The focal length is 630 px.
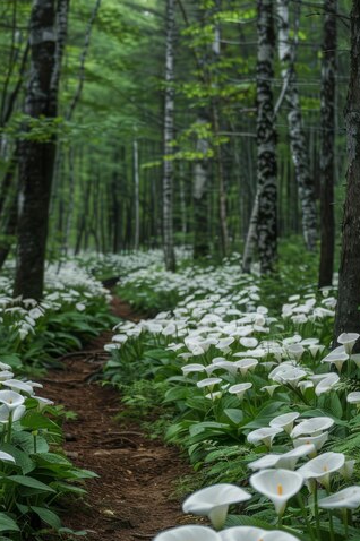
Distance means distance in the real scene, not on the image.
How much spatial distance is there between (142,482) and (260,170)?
23.5 feet

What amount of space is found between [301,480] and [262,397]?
2.61 metres

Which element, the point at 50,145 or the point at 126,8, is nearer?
the point at 50,145

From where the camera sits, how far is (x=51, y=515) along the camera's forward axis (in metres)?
3.10

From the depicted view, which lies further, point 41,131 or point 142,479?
point 41,131

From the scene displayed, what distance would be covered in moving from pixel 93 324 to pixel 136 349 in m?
3.07

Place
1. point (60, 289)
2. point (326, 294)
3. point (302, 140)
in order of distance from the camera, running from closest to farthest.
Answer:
point (326, 294) < point (60, 289) < point (302, 140)

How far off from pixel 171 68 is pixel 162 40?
7670 mm

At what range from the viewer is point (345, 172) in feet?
15.1

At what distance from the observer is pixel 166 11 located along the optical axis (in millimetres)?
17872

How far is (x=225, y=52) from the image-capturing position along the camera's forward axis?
21487mm

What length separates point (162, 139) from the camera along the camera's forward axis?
2164 cm

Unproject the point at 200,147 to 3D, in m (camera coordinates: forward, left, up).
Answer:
(18.13, -0.60, 3.50)

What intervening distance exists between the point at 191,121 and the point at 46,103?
59.7 feet

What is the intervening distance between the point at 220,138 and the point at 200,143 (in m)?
4.04

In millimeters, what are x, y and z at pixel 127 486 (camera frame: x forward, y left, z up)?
(4195, 357, -1462)

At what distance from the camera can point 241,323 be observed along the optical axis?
5.71 m

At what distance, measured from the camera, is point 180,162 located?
2760cm

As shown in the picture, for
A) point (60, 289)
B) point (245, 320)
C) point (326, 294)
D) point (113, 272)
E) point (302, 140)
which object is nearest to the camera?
point (245, 320)

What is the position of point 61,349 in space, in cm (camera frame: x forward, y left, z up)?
(813, 154, -102)

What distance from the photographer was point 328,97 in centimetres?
928

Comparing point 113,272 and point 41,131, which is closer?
point 41,131

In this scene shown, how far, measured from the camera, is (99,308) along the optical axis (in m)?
10.7
